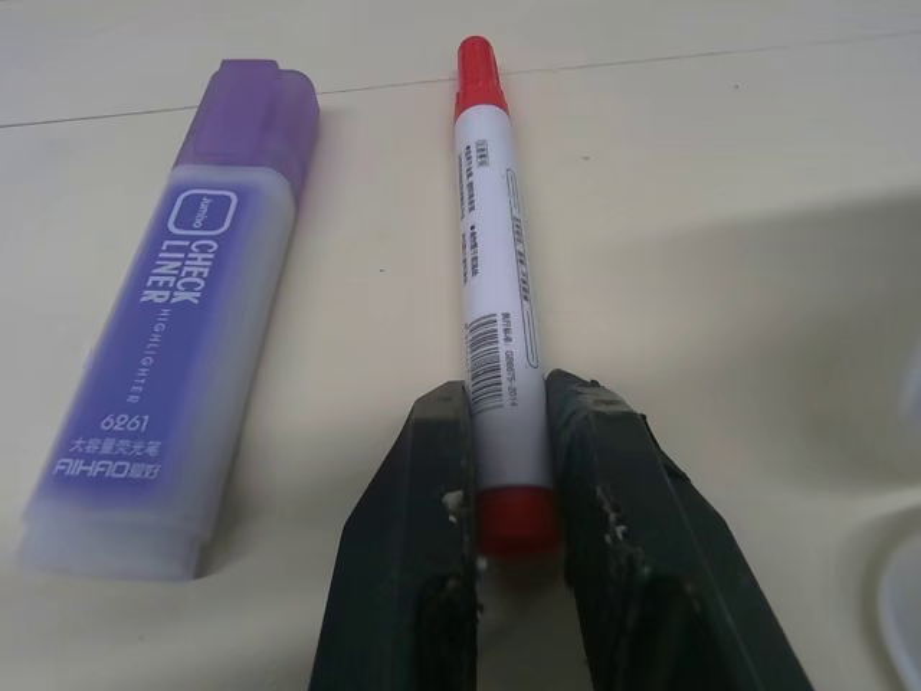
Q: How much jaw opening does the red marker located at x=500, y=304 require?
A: 1.3 cm.
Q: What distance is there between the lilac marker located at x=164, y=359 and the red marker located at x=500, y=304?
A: 5.7 cm.
